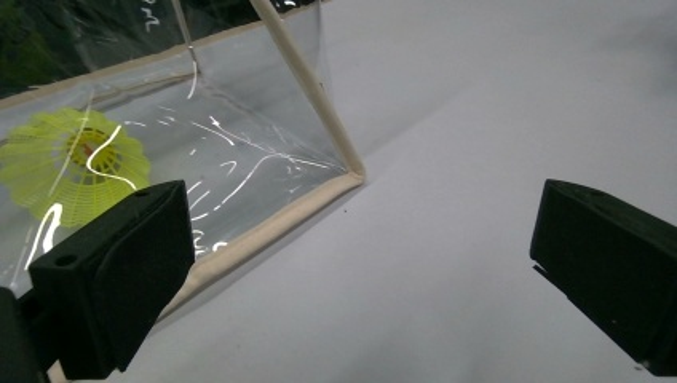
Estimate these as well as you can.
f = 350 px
**What's the z-distance of the spot at x=160, y=104 from the camera? Answer in a sentence.**
The distance from the camera to the spot at x=160, y=104 comes out to 30.4 cm.

**Tell me which of the spot at x=149, y=339 and the spot at x=463, y=249 is more distant from the lens. Answer in a sentence.**
Of the pair the spot at x=149, y=339 and the spot at x=463, y=249, the one farther out is the spot at x=463, y=249.

**Please report the distance between the lens and the spot at x=265, y=53. Answer in a sentence.**
The camera is separated from the spot at x=265, y=53 by 38.2 cm.

**Between the spot at x=462, y=117 and the spot at x=433, y=238, which is at greater depth? Answer in a sentence.**
As for the spot at x=462, y=117 and the spot at x=433, y=238, the farther away is the spot at x=462, y=117.

**Depth estimate for the spot at x=516, y=185, please. Answer in a sentence.**
The spot at x=516, y=185 has a depth from the camera of 19.8 cm.

**How far are the spot at x=149, y=339 and the spot at x=433, y=238 from each other? Answer in a sentence.**
The segment joining the spot at x=149, y=339 and the spot at x=433, y=238 has a length of 13.4 cm.

